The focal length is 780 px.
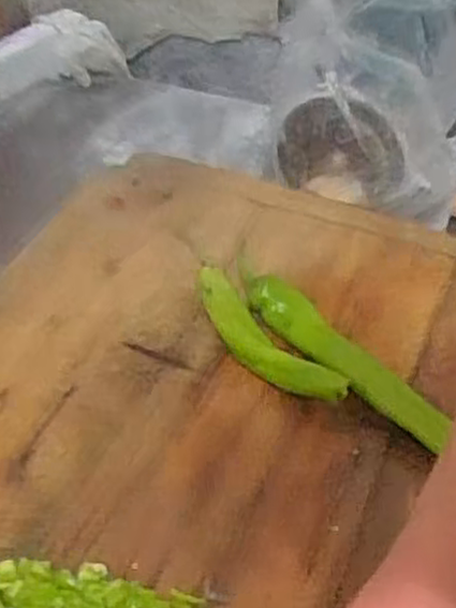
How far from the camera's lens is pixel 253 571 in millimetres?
528

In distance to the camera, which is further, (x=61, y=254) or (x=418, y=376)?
(x=61, y=254)

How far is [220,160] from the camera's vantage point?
106.8 cm

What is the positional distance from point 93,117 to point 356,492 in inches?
28.33

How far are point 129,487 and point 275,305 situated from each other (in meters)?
0.207

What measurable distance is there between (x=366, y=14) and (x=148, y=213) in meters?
0.291

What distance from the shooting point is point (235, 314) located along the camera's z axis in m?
0.665

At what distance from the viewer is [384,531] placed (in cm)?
53.9

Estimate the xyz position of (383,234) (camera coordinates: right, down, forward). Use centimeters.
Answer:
(15.6, -6.7, 78.3)

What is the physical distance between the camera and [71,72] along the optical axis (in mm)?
1117

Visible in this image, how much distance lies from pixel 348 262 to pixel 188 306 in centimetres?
16.0

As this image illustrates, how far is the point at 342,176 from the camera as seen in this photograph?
79.9 cm

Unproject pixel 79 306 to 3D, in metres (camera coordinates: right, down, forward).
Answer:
(-0.128, 0.005, 0.700)

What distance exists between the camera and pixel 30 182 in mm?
1001

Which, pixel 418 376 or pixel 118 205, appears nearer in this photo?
pixel 418 376

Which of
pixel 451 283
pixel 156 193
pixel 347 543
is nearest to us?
pixel 347 543

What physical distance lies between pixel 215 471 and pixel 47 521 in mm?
125

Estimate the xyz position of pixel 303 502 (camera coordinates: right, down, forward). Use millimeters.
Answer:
(56, 147, 561)

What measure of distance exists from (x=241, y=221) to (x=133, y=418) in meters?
0.254

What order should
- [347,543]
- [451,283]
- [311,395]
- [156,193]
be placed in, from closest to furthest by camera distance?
[347,543]
[311,395]
[451,283]
[156,193]

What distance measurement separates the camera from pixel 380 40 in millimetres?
825

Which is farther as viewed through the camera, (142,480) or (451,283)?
(451,283)

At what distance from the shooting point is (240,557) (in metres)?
0.534
